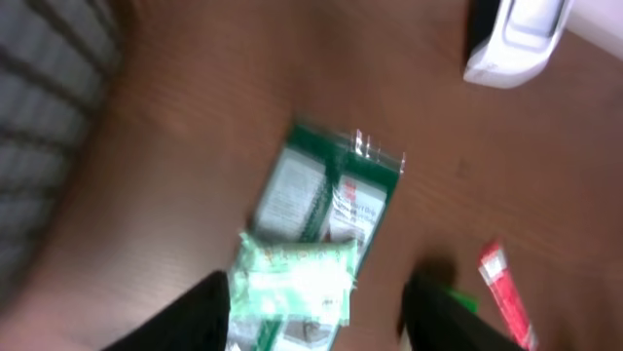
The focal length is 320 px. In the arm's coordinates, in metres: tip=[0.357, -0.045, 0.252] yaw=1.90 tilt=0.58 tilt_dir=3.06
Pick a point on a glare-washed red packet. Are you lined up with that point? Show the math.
Glare-washed red packet: at (494, 267)
Spot straight below the gripper: (251, 221)
Gap right in the image: about 0.308 m
Gap up in the image: about -0.060 m
Image right, in the arm's axes = (cos(yaw), sin(yaw)) = (cos(1.90), sin(1.90)) = (-0.323, 0.946)
Image up, in the arm's axes = (-sin(yaw), cos(yaw)) = (-0.946, -0.323)
Move = gap right * image right + gap up * image up = 0.308 * (-0.323, 0.946) + (-0.060) * (-0.946, -0.323) = (-0.043, 0.311) m
Goal = tip + move = (0.357, -0.045) + (-0.043, 0.311) = (0.314, 0.266) m
Distance to move = sqrt((-0.043)^2 + 0.311^2) = 0.314 m
Lined up (within 0.02 m)? 0.314 >= 0.02, so no
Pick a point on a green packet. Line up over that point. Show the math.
Green packet: at (290, 278)
Spot straight below the gripper: (251, 221)
Gap right in the image: about 0.037 m
Gap up in the image: about -0.054 m
Image right, in the arm's axes = (cos(yaw), sin(yaw)) = (cos(1.90), sin(1.90)) = (-0.323, 0.946)
Image up, in the arm's axes = (-sin(yaw), cos(yaw)) = (-0.946, -0.323)
Move = gap right * image right + gap up * image up = 0.037 * (-0.323, 0.946) + (-0.054) * (-0.946, -0.323) = (0.039, 0.052) m
Goal = tip + move = (0.357, -0.045) + (0.039, 0.052) = (0.396, 0.007) m
Distance to move = sqrt(0.039^2 + 0.052^2) = 0.065 m
Lined up already (within 0.02 m)? 0.065 >= 0.02, so no
